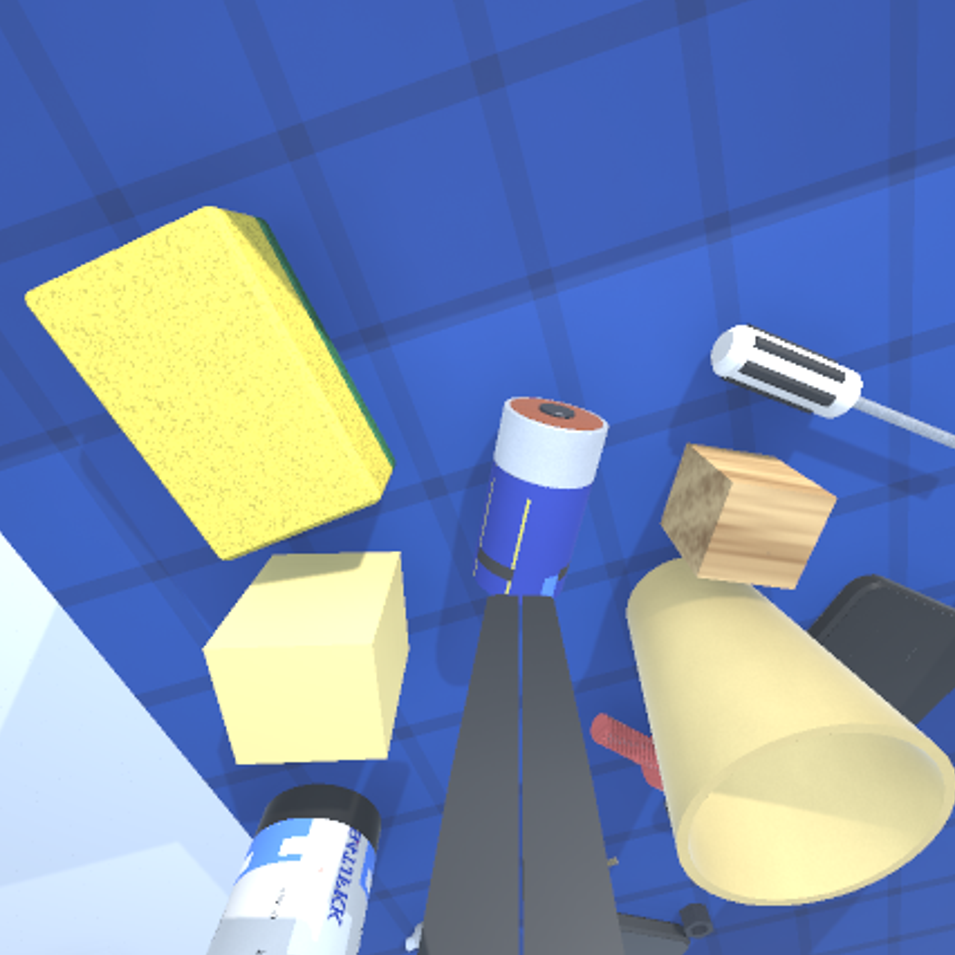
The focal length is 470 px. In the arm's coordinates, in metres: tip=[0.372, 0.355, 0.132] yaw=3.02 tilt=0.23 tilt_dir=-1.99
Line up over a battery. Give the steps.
Battery: at (536, 496)
Going straight down, the gripper lands at: (512, 523)
Error right in the image ≈ 0.008 m
Error up in the image ≈ 0.010 m
Image right, in the arm's axes = (cos(yaw), sin(yaw)) = (cos(3.02), sin(3.02)) = (-0.993, 0.121)
Image up, in the arm's axes = (-sin(yaw), cos(yaw)) = (-0.121, -0.993)
Move = error right × image right + error up × image up = 0.008 × (-0.993, 0.121) + 0.010 × (-0.121, -0.993) = (-0.009, -0.009) m
New position = tip + move = (0.372, 0.355) + (-0.009, -0.009) = (0.363, 0.346) m
Length of the move = √((-0.009)² + (-0.009)²) = 0.013 m
Already lined up (within 0.02 m)? 0.013 < 0.02, so yes
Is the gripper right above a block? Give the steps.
Block: at (312, 660)
Going straight down, the gripper lands at: (512, 523)
Error right in the image ≈ -0.059 m
Error up in the image ≈ -0.033 m
Image right, in the arm's axes = (cos(yaw), sin(yaw)) = (cos(3.02), sin(3.02)) = (-0.993, 0.121)
Image up, in the arm's axes = (-sin(yaw), cos(yaw)) = (-0.121, -0.993)
Move = error right × image right + error up × image up = -0.059 × (-0.993, 0.121) + (-0.033) × (-0.121, -0.993) = (0.063, 0.026) m
New position = tip + move = (0.372, 0.355) + (0.063, 0.026) = (0.435, 0.381) m
Length of the move = √(0.063² + 0.026²) = 0.068 m
Lined up (within 0.02 m)? 0.068 ≥ 0.02, so no
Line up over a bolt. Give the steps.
Bolt: at (628, 745)
Going straight down, the gripper lands at: (512, 523)
Error right in the image ≈ 0.051 m
Error up in the image ≈ -0.119 m
Image right, in the arm's axes = (cos(yaw), sin(yaw)) = (cos(3.02), sin(3.02)) = (-0.993, 0.121)
Image up, in the arm's axes = (-sin(yaw), cos(yaw)) = (-0.121, -0.993)
Move = error right × image right + error up × image up = 0.051 × (-0.993, 0.121) + (-0.119) × (-0.121, -0.993) = (-0.036, 0.124) m
New position = tip + move = (0.372, 0.355) + (-0.036, 0.124) = (0.336, 0.479) m
Length of the move = √((-0.036)² + 0.124²) = 0.129 m
Already lined up (within 0.02 m)? 0.129 ≥ 0.02, so no
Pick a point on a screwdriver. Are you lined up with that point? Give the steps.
Screwdriver: at (808, 382)
Going straight down, the gripper lands at: (512, 523)
Error right in the image ≈ 0.093 m
Error up in the image ≈ 0.040 m
Image right, in the arm's axes = (cos(yaw), sin(yaw)) = (cos(3.02), sin(3.02)) = (-0.993, 0.121)
Image up, in the arm's axes = (-sin(yaw), cos(yaw)) = (-0.121, -0.993)
Move = error right × image right + error up × image up = 0.093 × (-0.993, 0.121) + 0.040 × (-0.121, -0.993) = (-0.097, -0.028) m
New position = tip + move = (0.372, 0.355) + (-0.097, -0.028) = (0.275, 0.327) m
Length of the move = √((-0.097)² + (-0.028)²) = 0.101 m
Lined up (within 0.02 m)? 0.101 ≥ 0.02, so no
